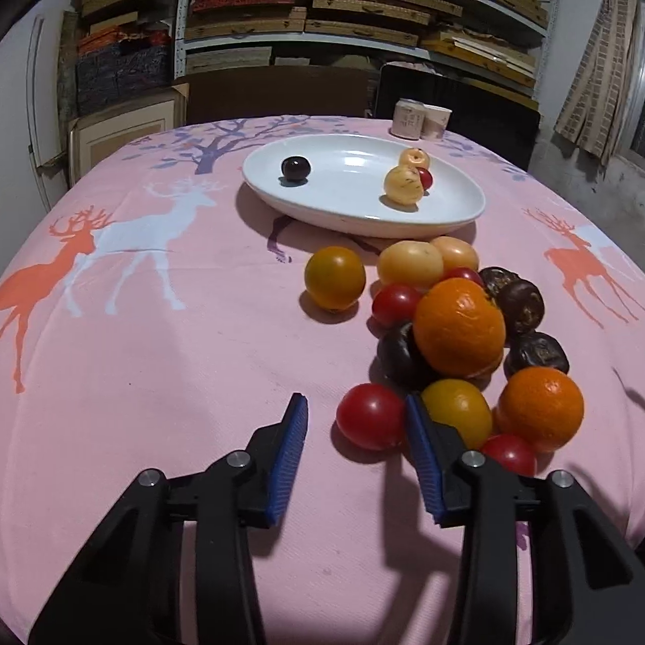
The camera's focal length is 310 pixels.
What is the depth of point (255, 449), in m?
0.08
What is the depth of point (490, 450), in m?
0.11
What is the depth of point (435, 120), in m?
0.55
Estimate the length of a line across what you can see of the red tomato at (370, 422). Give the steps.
True span ≈ 2.8 cm
Edge pixels: (370, 383), (370, 449)
Span in pixels = 449 − 383 = 66 px
